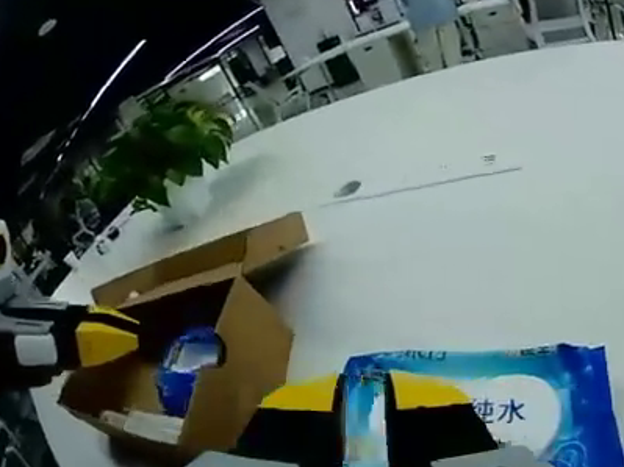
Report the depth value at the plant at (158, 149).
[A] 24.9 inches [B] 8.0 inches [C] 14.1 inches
[A] 24.9 inches
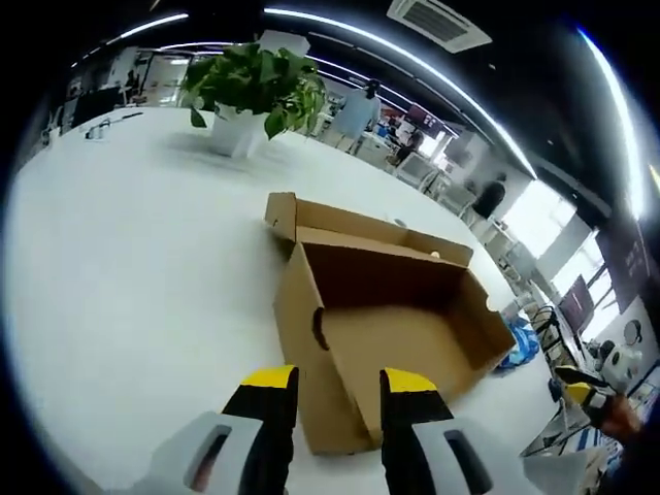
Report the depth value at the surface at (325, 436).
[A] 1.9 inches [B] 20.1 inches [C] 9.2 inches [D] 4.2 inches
[D] 4.2 inches
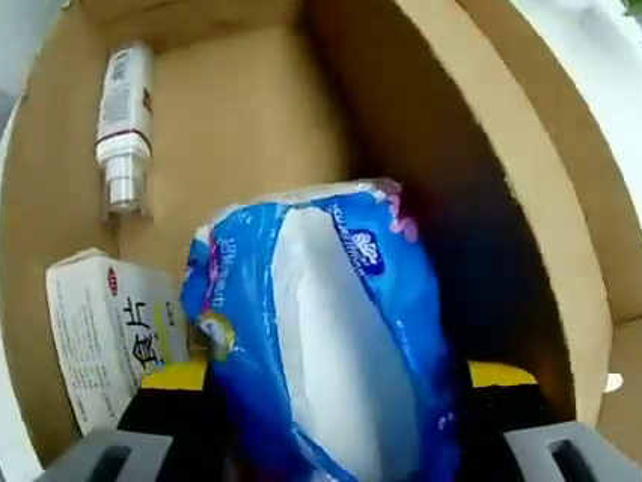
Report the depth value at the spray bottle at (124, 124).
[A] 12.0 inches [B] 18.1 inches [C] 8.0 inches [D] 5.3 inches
[D] 5.3 inches
